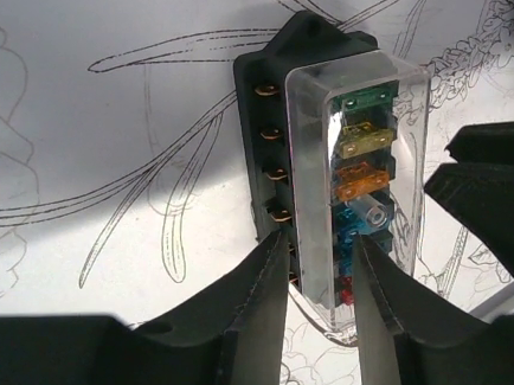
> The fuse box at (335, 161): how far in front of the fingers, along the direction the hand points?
1.4 centimeters
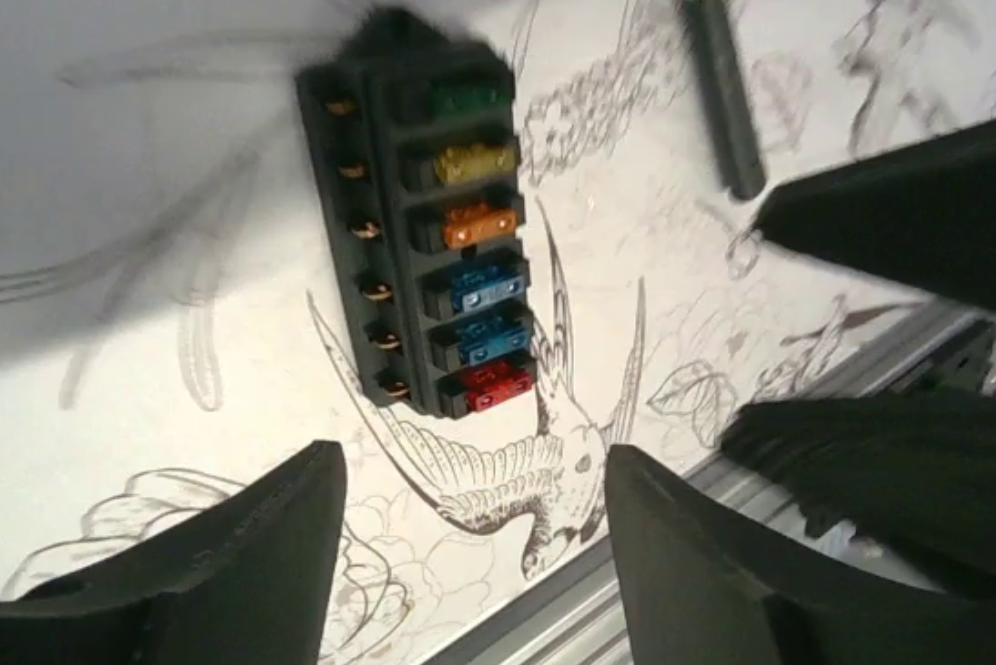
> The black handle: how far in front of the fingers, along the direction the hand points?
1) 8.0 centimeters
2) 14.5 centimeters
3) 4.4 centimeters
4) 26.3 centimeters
2
